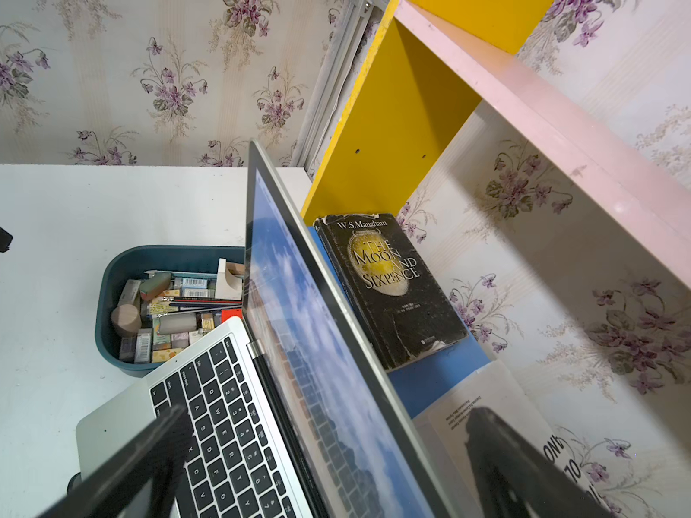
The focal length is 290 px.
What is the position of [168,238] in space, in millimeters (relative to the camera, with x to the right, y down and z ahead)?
(-303, -32, 470)

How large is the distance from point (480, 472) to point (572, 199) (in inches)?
16.25

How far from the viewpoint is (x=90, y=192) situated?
454mm

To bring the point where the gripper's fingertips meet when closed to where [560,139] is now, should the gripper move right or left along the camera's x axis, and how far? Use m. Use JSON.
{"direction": "right", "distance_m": 0.127}

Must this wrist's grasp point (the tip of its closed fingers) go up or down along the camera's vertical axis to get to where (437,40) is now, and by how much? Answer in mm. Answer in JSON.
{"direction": "up", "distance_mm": 203}

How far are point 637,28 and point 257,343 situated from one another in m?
0.501

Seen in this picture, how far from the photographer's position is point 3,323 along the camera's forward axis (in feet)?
1.027

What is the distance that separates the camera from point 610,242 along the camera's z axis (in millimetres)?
371

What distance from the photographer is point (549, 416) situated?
1.447 ft

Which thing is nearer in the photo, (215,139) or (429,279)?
(429,279)

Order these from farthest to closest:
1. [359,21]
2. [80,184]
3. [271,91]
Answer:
[271,91] → [359,21] → [80,184]

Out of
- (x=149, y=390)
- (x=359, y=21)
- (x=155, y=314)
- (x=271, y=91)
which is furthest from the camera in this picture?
(x=271, y=91)

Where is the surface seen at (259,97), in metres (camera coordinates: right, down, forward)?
(-0.190, -0.327, 0.617)

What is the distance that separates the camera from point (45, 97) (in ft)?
1.417

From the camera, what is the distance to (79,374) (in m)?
0.321

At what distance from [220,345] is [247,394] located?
0.055 metres

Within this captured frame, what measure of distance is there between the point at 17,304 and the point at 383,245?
0.487 m

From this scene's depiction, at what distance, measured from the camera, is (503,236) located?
0.459m

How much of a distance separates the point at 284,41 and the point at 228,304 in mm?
484

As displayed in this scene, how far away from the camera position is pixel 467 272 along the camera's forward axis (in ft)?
1.661

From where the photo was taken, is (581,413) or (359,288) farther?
(581,413)

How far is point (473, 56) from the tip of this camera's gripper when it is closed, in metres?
0.235

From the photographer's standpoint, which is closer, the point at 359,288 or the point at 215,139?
the point at 359,288

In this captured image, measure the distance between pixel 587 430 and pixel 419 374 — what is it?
24.5 cm

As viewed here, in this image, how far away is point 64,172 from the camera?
1.483ft

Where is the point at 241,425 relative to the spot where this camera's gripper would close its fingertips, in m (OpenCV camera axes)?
(-0.090, 0.095, 0.169)

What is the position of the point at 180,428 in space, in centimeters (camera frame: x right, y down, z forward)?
(-5.4, 5.1, 9.0)
